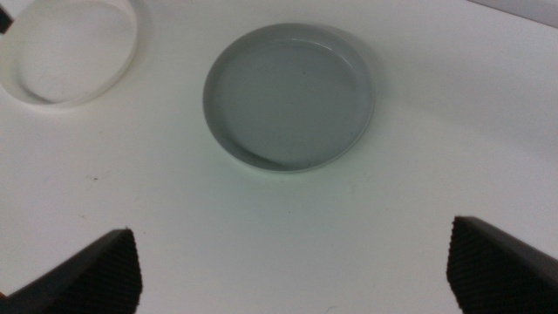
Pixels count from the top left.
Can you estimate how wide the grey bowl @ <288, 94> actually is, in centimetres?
18.8 cm
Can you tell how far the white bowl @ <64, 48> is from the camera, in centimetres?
50.4 cm
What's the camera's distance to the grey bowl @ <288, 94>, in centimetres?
44.8 cm
